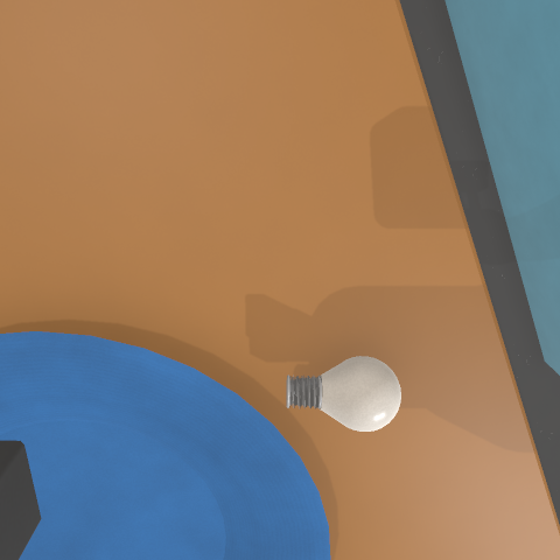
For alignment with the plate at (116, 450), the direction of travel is left.
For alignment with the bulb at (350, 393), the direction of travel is right.
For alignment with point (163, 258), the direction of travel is left.
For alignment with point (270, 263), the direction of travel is left.
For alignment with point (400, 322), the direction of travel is right.
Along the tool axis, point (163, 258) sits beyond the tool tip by 11.6 cm.
